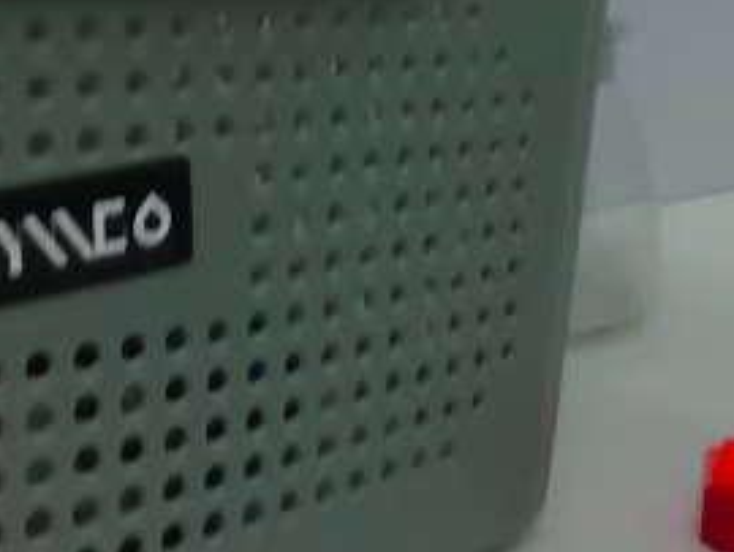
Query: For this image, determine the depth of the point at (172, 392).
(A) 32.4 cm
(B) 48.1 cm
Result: (A)
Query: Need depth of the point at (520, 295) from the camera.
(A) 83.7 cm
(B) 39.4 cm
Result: (B)
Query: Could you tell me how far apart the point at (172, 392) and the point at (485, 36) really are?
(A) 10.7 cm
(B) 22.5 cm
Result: (A)
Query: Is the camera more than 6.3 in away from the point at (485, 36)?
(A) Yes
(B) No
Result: (A)
